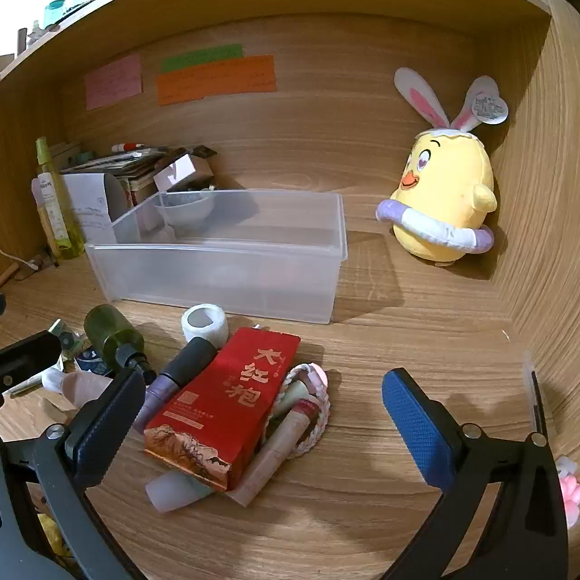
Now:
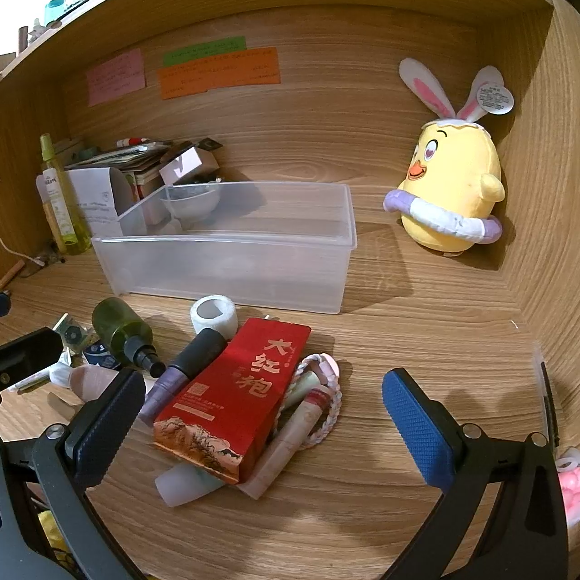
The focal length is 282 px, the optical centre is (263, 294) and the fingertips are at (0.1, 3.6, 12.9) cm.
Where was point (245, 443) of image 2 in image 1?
[233, 451]
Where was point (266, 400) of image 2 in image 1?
[255, 409]
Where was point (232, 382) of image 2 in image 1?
[221, 391]
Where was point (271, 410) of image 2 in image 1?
[260, 419]
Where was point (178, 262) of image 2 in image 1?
[171, 271]
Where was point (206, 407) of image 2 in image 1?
[195, 416]
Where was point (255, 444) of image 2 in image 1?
[244, 452]
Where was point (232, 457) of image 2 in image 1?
[221, 465]
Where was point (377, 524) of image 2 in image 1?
[366, 532]
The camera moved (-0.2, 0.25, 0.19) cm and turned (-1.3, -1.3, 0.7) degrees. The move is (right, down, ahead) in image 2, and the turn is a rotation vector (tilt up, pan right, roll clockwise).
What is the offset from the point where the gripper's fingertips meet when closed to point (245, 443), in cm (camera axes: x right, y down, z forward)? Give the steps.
In image 1: (233, 451)
Lens distortion: too large to triangulate
Depth by eye ≈ 11.9 cm
Right of the camera ≈ -0.8 cm
Down from the camera ≈ 7.0 cm
From the fingertips = (right, down, depth) - fingertips = (-0.8, 7.0, 11.9) - (0.1, 3.6, 12.9) = (-0.9, 3.4, -1.0) cm
Would the fingertips close on that exact spot? no
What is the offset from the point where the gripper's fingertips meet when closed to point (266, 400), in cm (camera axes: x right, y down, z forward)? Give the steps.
In image 1: (255, 409)
Lens distortion: small
Without the rotation = (255, 409) rotated by (1.3, 1.3, -0.7) degrees = (263, 402)
Parallax in x = 263 - 266 = -3 px, too small to triangulate
Depth by eye ≈ 14.9 cm
Right of the camera ≈ 0.2 cm
Down from the camera ≈ 5.9 cm
From the fingertips = (right, down, depth) - fingertips = (0.2, 5.9, 14.9) - (0.1, 3.6, 12.9) = (0.1, 2.3, 2.0) cm
Would the fingertips close on that exact spot? no
